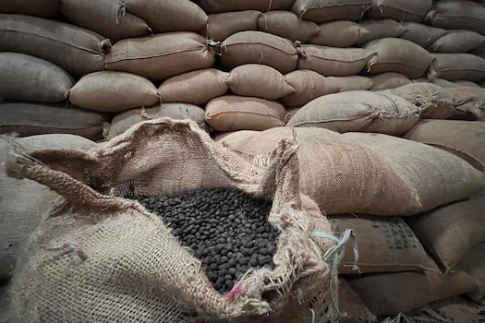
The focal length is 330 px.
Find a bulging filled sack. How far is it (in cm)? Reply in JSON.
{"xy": [358, 113], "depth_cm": 173.0}
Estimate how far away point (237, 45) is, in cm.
201.8
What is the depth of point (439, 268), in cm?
143.8
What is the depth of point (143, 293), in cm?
70.8
